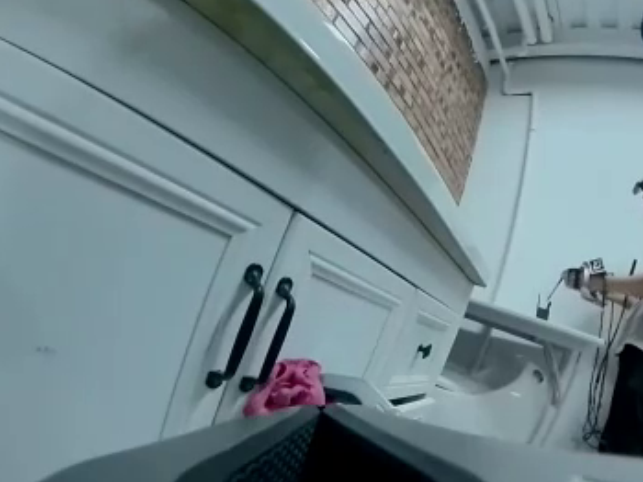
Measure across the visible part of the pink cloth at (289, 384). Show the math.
True size: about 6.7 cm
Opposite edges: (257, 391), (320, 378)
Apparent size = sqrt((320 - 257)^2 + (391 - 378)^2) = 64 px
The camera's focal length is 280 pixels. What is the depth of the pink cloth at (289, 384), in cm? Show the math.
Depth = focal length * true size / apparent size = 280 * 6.7 / 64 = 29.3 cm
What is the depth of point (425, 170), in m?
0.32
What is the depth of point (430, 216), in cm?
39.6
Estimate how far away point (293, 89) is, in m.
0.23
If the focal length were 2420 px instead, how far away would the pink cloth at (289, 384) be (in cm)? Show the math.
Depth = focal length * true size / apparent size = 2420 * 6.7 / 64 = 253.3 cm
